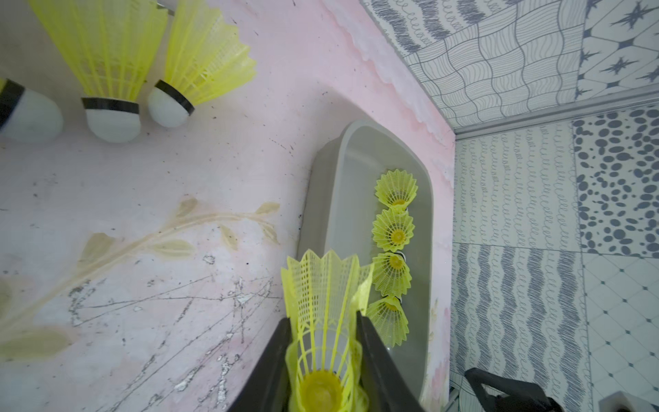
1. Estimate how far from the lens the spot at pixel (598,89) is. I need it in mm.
535
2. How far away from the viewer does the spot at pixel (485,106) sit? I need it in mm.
642
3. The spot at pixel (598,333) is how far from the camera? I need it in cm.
50.4
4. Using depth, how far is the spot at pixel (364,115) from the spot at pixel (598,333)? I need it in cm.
68.1
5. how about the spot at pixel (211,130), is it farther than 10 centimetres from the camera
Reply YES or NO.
YES.
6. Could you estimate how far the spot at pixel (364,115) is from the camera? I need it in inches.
14.5
